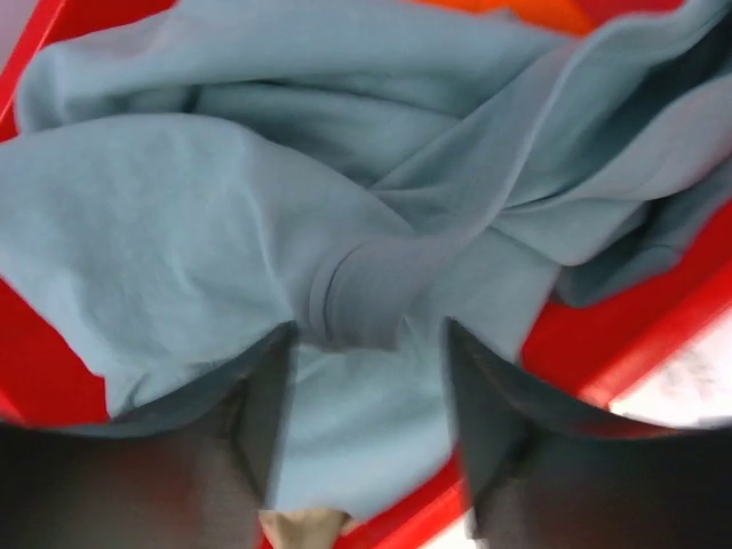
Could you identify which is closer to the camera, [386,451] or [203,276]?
[203,276]

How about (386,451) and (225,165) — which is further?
(386,451)

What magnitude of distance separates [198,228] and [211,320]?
36mm

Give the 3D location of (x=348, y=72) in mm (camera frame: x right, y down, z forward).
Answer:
(-8, -69, 151)

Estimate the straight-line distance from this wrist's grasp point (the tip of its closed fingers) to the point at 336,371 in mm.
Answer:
39

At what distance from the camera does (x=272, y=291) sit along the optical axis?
0.511ft

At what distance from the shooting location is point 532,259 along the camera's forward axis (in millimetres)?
181

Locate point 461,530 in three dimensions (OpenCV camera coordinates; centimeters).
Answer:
(5.3, 15.0, 26.3)

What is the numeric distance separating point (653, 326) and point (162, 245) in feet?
0.571

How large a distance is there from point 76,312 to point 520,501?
0.533 feet

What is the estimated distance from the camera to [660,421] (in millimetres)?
226

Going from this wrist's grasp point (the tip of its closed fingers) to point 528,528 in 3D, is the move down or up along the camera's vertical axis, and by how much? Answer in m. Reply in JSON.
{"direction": "down", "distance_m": 0.022}

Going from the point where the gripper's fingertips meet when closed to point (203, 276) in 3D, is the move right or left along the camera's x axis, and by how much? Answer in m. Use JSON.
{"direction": "left", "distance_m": 0.058}

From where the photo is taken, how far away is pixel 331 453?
19.1 cm

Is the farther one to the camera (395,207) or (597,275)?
(597,275)

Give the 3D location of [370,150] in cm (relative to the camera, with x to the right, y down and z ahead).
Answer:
(-0.1, -4.7, 16.8)

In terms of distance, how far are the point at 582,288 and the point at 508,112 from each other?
3.42 inches

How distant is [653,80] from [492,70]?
0.054 m

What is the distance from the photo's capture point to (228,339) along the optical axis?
0.558ft

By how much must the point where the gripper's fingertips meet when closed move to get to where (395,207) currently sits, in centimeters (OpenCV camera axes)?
(1.0, -4.4, 1.7)

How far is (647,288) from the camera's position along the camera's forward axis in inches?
6.60

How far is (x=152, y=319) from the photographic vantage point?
0.548 ft

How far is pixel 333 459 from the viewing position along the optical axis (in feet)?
0.629

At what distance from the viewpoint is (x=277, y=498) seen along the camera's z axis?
0.206m

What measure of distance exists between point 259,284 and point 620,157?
0.131 meters
